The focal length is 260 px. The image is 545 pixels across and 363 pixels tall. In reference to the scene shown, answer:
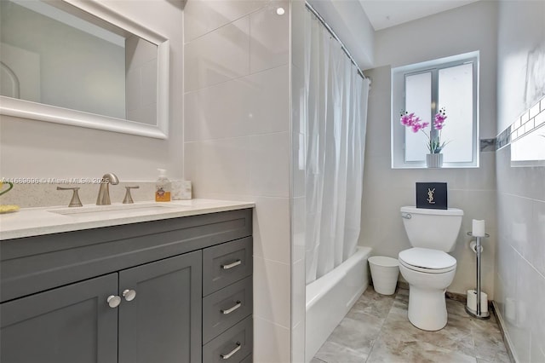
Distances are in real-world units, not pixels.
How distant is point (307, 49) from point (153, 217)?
1.30m

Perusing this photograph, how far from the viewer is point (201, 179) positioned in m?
1.53

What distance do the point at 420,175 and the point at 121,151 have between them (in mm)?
2302

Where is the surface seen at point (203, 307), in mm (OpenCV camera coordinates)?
(-275, 505, 1061)

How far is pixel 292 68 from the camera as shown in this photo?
3.95 ft

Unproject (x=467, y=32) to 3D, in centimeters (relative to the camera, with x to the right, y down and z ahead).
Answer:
(161, -122, 217)

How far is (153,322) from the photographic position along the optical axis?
896mm

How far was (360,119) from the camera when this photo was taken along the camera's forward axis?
2.43 meters

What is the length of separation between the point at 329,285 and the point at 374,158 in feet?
4.61

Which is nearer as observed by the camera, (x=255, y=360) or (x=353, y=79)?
(x=255, y=360)

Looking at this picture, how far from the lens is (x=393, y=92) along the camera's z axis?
2.54 metres

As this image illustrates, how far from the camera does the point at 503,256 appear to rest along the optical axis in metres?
1.74

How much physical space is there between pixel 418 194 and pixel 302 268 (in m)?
1.46

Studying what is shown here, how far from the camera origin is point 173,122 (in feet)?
5.15

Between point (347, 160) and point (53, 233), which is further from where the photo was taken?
point (347, 160)

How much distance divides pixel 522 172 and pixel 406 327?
1169 mm

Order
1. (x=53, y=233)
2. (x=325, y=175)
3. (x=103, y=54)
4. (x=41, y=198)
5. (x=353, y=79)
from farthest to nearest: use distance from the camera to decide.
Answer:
(x=353, y=79), (x=325, y=175), (x=103, y=54), (x=41, y=198), (x=53, y=233)

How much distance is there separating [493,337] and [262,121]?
1.95 metres

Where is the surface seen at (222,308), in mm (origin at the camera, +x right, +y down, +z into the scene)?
(-216, 552, 1146)

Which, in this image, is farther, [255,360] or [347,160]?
[347,160]

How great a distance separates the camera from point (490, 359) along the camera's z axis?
146cm

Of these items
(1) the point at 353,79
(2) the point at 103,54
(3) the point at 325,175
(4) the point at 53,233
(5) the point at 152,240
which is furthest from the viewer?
(1) the point at 353,79

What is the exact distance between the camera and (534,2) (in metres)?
1.15
